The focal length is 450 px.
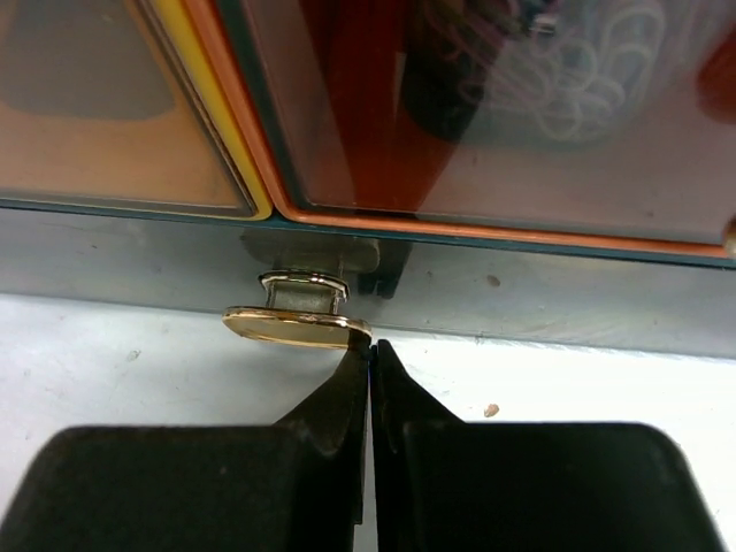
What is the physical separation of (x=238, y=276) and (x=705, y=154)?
4.38 inches

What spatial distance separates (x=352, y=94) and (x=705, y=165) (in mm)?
57

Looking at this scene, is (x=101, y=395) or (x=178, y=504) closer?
(x=178, y=504)

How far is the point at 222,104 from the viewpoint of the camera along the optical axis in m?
0.07

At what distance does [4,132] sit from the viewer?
8.5 centimetres

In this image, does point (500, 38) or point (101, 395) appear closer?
point (500, 38)

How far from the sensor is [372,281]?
0.406 feet

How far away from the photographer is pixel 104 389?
0.15m

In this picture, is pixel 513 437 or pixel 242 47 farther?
pixel 242 47

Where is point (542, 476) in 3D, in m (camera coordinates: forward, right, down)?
(0.032, 0.012, 0.014)

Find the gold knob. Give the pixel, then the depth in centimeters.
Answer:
[297, 326], 11.6 centimeters

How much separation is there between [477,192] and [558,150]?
1.6cm

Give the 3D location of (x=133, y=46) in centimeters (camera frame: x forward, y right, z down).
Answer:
(6.5, -3.5, -3.4)

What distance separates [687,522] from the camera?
30mm

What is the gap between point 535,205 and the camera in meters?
0.09

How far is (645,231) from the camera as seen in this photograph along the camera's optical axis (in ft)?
0.29

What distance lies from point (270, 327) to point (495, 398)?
0.267 ft

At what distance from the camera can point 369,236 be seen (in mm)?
102
